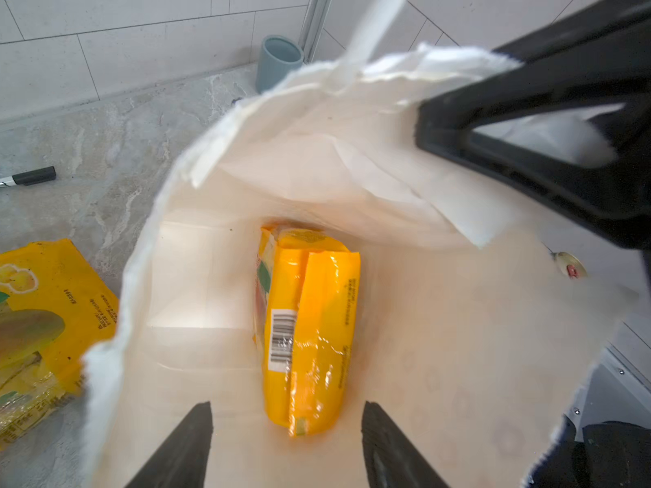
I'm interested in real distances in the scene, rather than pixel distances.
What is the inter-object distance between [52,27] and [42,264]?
31.1 centimetres

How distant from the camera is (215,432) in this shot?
0.174 meters

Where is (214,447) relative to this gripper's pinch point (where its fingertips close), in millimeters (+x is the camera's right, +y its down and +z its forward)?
(-59, 70, 75)

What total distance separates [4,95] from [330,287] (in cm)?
51.0

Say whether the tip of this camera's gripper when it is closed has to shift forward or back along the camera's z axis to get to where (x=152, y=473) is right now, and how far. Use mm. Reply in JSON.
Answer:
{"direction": "back", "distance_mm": 37}

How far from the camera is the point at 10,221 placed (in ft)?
0.893

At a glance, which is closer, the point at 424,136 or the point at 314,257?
the point at 424,136

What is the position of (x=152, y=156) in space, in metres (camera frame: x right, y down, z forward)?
(-0.261, -0.122, 0.383)

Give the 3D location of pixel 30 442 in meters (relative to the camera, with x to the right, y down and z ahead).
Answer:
(-0.267, 0.168, 0.202)

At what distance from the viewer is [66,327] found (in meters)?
0.208

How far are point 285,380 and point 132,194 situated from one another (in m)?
0.332

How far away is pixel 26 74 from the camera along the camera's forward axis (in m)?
0.328

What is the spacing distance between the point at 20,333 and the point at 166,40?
46.3 centimetres

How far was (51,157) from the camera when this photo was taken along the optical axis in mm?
324

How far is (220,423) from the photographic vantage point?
0.180 m

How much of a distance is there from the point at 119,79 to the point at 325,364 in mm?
535

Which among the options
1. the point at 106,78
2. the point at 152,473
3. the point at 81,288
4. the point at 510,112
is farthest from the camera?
the point at 106,78

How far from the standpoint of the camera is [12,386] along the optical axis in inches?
6.96

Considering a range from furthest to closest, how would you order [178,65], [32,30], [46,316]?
[178,65], [32,30], [46,316]

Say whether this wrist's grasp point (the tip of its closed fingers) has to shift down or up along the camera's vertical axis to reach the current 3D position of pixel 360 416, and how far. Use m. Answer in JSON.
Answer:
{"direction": "down", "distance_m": 0.046}

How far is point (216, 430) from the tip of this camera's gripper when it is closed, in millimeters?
124

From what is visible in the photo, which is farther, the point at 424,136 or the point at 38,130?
the point at 38,130

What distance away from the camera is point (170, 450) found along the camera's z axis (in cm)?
6.1

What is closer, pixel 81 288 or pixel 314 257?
pixel 314 257

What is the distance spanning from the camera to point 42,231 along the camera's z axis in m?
0.282

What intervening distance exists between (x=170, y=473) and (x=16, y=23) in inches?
20.24

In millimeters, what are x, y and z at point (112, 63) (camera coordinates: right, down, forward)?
(-337, -266, 400)
